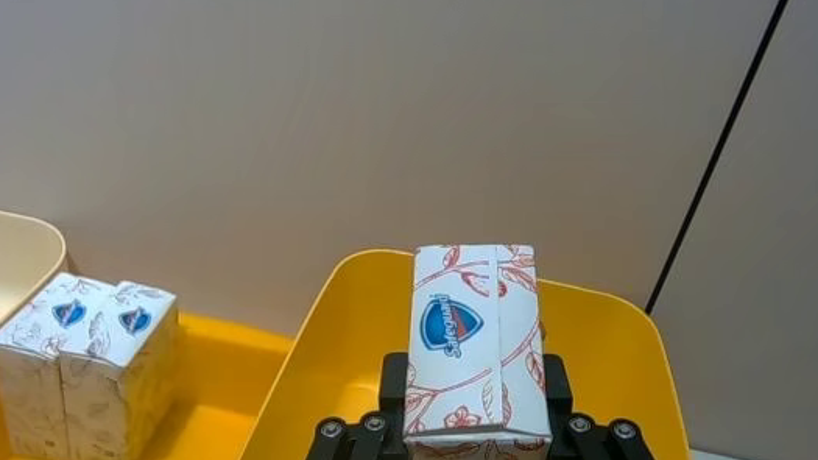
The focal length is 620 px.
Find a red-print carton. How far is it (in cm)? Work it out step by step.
Location: (475, 403)
Endpoints: (408, 375), (542, 371)
Size in the image = sqrt((542 - 408)^2 + (375 - 371)^2) = 134 px
Physical size ≈ 3.3 cm
Depth = focal length * physical size / size in the image = 620 * 3.3 / 134 = 15.3 cm
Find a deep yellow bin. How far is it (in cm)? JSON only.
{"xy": [608, 343], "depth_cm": 39.7}
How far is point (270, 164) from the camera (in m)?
0.375
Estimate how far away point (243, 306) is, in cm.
44.5
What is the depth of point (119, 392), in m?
0.320
